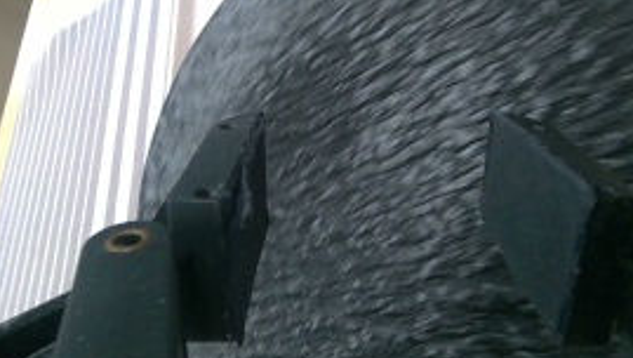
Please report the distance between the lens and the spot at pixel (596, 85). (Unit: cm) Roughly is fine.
13 centimetres
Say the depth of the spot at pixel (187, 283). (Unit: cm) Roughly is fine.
8 centimetres
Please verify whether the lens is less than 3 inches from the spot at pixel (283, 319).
no
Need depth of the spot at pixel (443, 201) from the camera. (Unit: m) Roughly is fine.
0.15 metres
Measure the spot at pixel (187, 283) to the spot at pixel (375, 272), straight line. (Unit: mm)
88 millimetres
